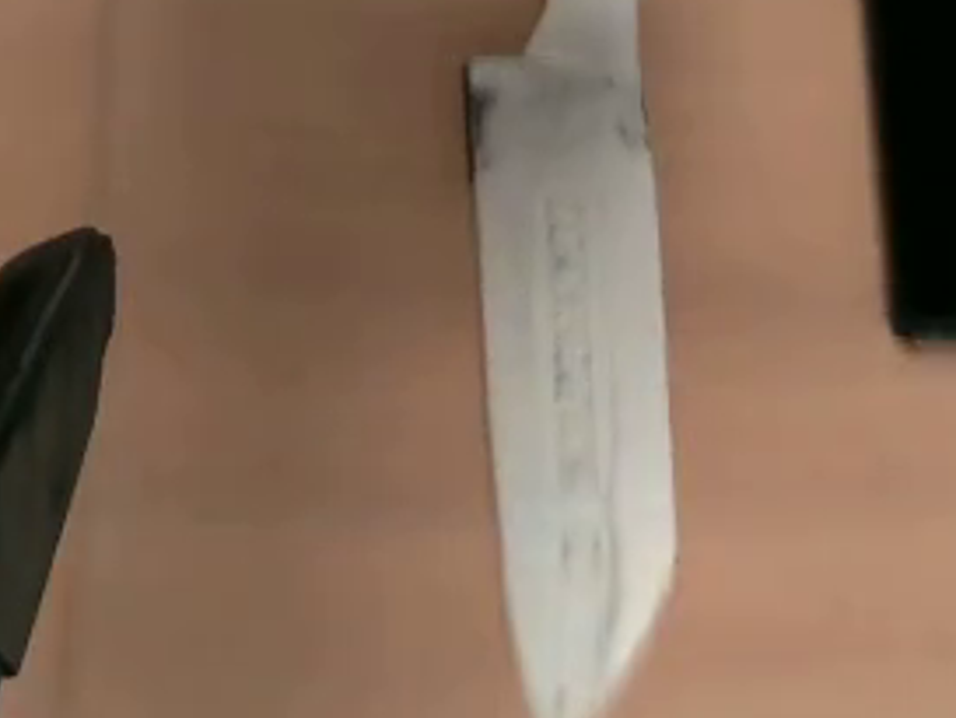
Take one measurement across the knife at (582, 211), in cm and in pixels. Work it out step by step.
Real span: about 4.3 cm
Endpoints: (478, 216), (657, 208)
Span in the image = sqrt((657 - 478)^2 + (216 - 208)^2) = 179 px
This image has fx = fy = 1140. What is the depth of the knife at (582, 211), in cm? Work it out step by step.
Depth = focal length * real span / span in the image = 1140 * 4.3 / 179 = 27.4 cm
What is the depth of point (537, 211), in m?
0.276
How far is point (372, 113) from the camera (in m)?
0.294
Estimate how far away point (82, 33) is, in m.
0.298
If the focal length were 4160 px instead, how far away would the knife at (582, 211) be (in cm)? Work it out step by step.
Depth = focal length * real span / span in the image = 4160 * 4.3 / 179 = 99.9 cm
